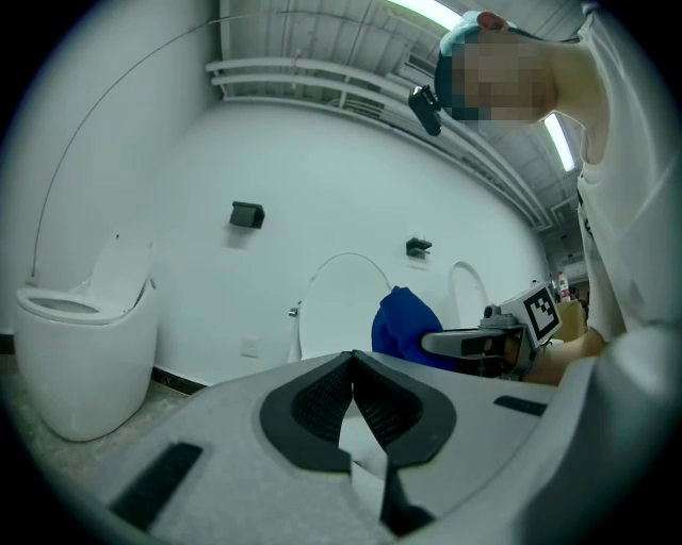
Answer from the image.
Which one is less deep in the scene, pixel 439,149 or pixel 270,228?
pixel 270,228

Does pixel 364,174 lie beyond 100 inches of the camera?
no

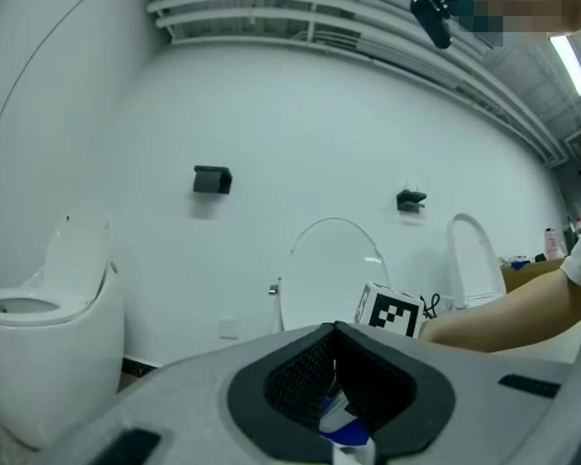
Which one is less deep in the scene, pixel 335,212 or pixel 436,123?
pixel 335,212

Does pixel 183,315 lie beyond 60 inches of the camera?
no

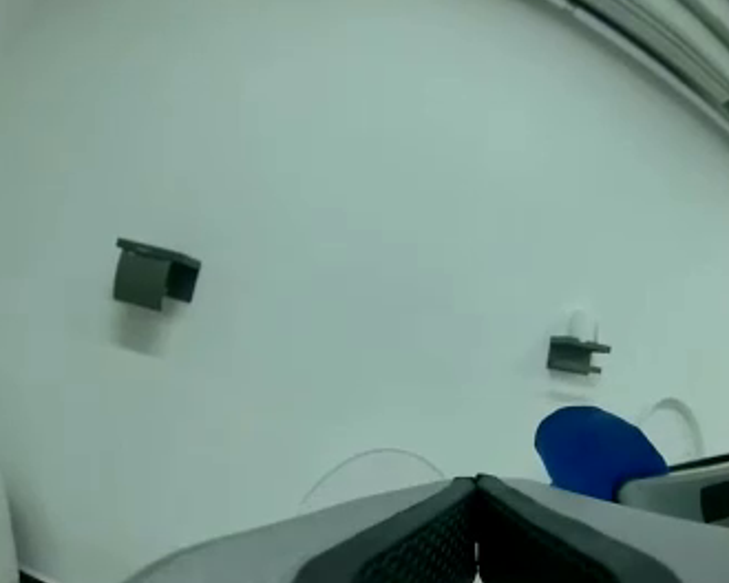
Which one is less deep in the scene, pixel 230,224 or pixel 692,533?
pixel 692,533

Does pixel 482,330 lie beyond 14 inches of the camera?
yes

